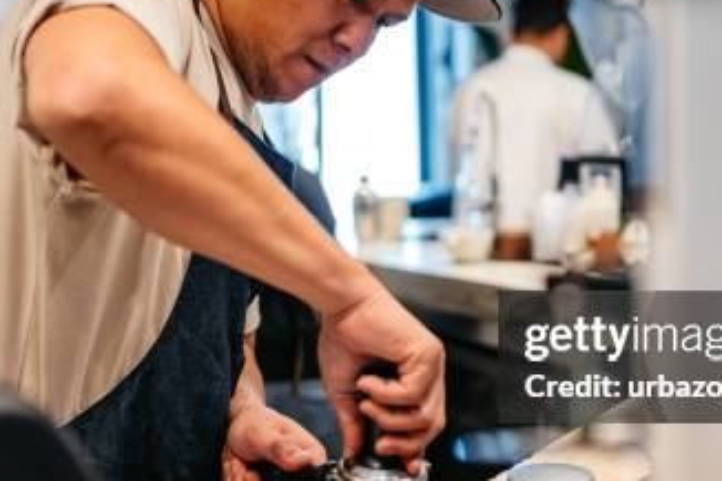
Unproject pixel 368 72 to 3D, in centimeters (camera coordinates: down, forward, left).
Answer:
(-104, 691, -5)

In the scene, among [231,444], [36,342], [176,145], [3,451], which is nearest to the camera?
[3,451]

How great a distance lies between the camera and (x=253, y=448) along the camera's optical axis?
1.64 metres

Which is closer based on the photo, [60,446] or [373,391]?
[60,446]

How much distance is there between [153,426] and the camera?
1595 millimetres

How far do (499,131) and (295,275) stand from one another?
3.21 meters

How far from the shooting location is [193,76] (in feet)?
4.68

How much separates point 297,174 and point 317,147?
3.99m

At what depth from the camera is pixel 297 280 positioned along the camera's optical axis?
1.07m

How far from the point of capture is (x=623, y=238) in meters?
3.32

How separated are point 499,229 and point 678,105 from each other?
11.3ft

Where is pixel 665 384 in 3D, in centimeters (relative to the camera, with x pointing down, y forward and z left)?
(8, 61, -16)

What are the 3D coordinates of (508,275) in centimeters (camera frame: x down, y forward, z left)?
(11, 343, -45)

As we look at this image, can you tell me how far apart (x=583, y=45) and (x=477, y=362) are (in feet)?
8.72

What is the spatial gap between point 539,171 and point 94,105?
318cm

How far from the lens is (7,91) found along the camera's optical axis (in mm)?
1369

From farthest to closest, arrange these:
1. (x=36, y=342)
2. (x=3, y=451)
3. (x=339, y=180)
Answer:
(x=339, y=180) > (x=36, y=342) > (x=3, y=451)

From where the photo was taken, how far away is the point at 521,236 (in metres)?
3.81

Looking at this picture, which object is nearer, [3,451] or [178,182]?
[3,451]

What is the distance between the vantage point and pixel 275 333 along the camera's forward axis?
13.0 ft

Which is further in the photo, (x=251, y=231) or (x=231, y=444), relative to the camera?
(x=231, y=444)

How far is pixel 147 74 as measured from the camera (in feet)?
3.51

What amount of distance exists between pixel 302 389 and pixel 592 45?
8.31 ft
